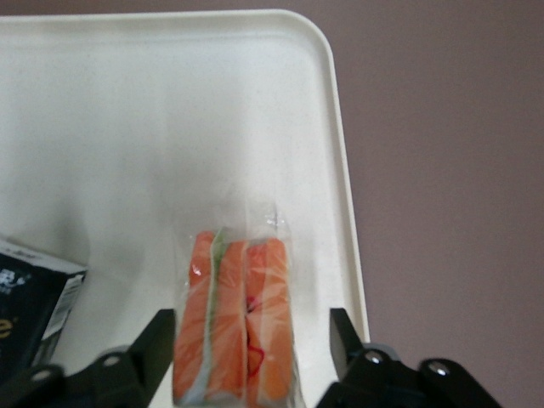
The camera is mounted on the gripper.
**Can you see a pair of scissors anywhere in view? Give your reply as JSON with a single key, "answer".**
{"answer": "no"}

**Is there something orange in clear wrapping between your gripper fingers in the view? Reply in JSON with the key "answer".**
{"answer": "yes"}

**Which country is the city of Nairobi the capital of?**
Nairobi is the capital of Kenya.

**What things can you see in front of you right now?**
I can see a pale tray holding a clear-wrapped orange item and a dark printed package, on a brownish surface, with my black gripper fingers at the bottom.

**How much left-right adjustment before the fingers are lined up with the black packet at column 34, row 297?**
left by 11.1 cm

